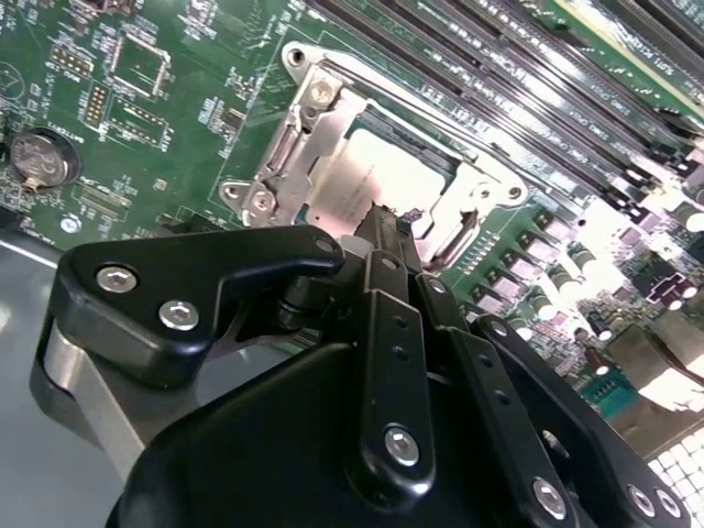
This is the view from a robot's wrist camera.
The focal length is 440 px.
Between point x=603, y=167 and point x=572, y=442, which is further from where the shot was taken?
point x=603, y=167

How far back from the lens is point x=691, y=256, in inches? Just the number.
7.1

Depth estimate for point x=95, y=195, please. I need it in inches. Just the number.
6.8

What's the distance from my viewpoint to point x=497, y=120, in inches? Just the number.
6.0

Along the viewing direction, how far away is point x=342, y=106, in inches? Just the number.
5.7

